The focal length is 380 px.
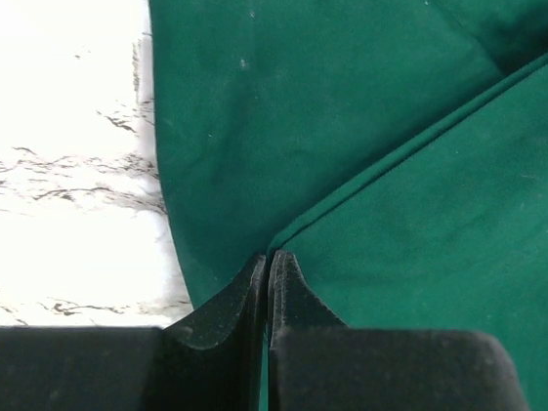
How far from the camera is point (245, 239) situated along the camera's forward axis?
0.18 metres

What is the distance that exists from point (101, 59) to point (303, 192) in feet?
0.34

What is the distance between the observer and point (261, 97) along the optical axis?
0.544ft

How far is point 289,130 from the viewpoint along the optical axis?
17.3cm

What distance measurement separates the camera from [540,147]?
8.17 inches

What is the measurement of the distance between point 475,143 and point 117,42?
0.18 metres

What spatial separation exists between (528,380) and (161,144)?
0.28 meters

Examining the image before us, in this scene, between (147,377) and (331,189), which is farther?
(331,189)

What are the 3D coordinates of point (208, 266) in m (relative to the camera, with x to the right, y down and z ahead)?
(-0.031, 0.029, 0.185)

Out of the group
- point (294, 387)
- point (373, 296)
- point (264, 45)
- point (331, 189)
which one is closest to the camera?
point (294, 387)

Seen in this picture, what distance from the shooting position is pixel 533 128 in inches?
8.08

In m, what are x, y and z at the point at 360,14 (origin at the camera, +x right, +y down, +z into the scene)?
(0.038, -0.084, 0.167)

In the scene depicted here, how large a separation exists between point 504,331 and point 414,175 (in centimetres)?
13.6

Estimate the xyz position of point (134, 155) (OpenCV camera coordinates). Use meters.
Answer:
(-0.063, -0.022, 0.175)

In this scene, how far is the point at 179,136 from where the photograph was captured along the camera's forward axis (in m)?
0.17

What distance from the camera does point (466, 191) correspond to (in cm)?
20.1

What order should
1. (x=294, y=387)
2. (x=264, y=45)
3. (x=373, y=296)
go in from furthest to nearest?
(x=373, y=296) → (x=264, y=45) → (x=294, y=387)

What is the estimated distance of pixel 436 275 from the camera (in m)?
0.21

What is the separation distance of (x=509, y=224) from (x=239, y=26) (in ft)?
0.59

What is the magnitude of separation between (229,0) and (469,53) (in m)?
0.13

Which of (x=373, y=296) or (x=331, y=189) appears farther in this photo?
(x=373, y=296)

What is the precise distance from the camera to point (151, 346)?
0.107 ft

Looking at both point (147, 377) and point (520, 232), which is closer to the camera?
point (147, 377)
